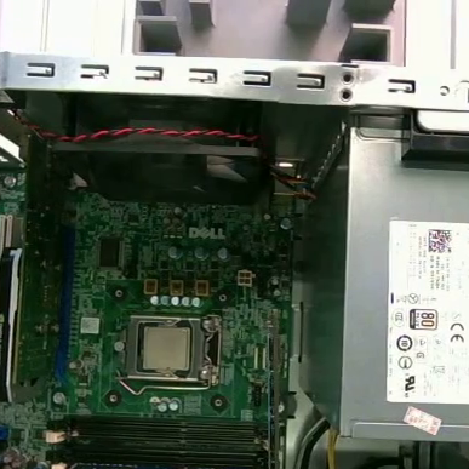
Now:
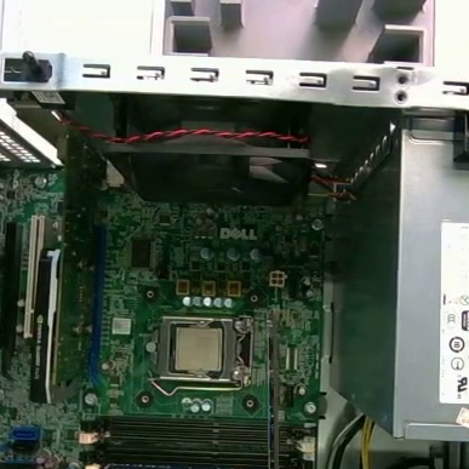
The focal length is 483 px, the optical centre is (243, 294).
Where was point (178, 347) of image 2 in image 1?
[146, 346]
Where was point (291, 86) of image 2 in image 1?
[235, 84]
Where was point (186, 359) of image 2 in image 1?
[153, 358]
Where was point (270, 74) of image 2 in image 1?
[214, 72]
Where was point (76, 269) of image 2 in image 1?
[40, 268]
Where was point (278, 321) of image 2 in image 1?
[247, 321]
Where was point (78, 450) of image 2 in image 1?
[45, 449]
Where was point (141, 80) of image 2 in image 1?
[85, 79]
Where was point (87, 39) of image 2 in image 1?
[58, 39]
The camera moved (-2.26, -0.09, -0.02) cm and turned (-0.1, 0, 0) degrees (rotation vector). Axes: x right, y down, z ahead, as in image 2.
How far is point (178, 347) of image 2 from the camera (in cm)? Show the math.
Match in image 1: (146, 346)
Lens distortion: small
Corrected for the turn = (146, 346) rotated by (0.1, 0, 0) degrees = (146, 345)
Shift in x = 146 - 178 = -32 px
Pixels from centre = 146 - 243 = -97 px
Depth = (focal length * move right - pixels from centre * move ahead) / shift = (483 * (-2.26) - (-97) * (-0.02)) / (-32) = (-1091.58 - 1.94) / (-32) = -1093.52 / (-32) = 34.2 cm
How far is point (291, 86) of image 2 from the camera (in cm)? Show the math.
Match in image 1: (235, 84)
Lens distortion: small
Corrected for the turn = (235, 84) rotated by (0.1, 0, 0) degrees = (235, 83)
Shift in x = 235 - 291 = -56 px
Pixels from centre = 235 - 243 = -8 px
Depth = (focal length * move right - pixels from centre * move ahead) / shift = (483 * (-2.26) - (-8) * (-0.02)) / (-56) = (-1091.58 - 0.16) / (-56) = -1091.74 / (-56) = 19.5 cm
